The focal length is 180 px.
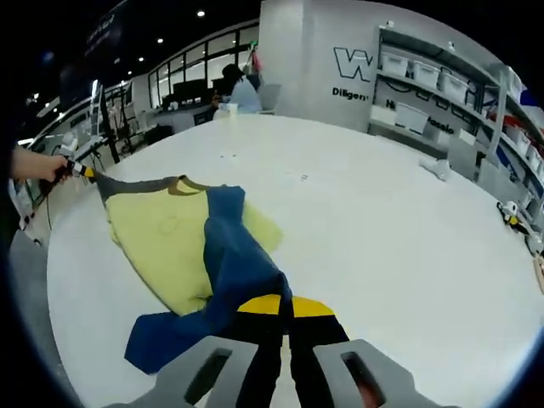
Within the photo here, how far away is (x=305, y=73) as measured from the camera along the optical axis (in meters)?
1.862

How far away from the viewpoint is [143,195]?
0.949 ft

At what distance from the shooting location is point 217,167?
389mm

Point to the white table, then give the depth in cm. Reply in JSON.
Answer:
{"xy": [382, 221], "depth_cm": 26.1}

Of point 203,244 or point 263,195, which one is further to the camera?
point 263,195

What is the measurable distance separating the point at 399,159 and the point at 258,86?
7.654ft

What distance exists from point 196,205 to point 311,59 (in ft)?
8.580

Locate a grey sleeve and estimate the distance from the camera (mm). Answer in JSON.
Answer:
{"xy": [127, 185], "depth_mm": 335}

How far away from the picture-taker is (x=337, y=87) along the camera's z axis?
1.877 meters

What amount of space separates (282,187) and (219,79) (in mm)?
3884

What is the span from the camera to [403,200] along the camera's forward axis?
311 millimetres

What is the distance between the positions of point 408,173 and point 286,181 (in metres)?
0.369

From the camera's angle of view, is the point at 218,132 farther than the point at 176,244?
Yes

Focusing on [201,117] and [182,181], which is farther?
[201,117]

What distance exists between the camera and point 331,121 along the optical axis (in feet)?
7.241

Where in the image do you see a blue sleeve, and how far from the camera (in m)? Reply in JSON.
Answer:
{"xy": [230, 263], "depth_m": 0.131}

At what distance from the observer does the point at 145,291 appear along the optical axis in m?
0.155

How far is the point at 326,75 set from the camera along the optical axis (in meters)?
1.830

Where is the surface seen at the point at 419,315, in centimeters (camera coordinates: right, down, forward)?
(16.1, 12.0, 13.7)

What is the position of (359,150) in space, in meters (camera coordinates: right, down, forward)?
(0.254, -0.204, 0.520)
